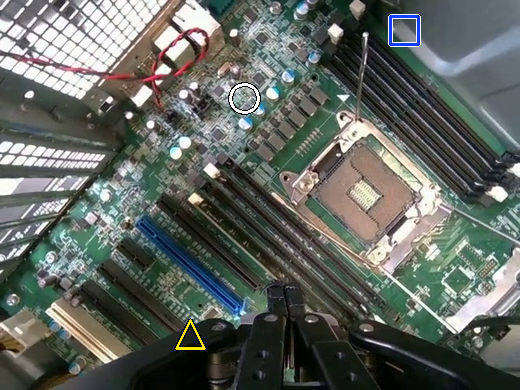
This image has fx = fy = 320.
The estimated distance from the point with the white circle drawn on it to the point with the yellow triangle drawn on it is 0.160m.
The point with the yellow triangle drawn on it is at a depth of 0.095m.
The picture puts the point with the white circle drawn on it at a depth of 0.214m.
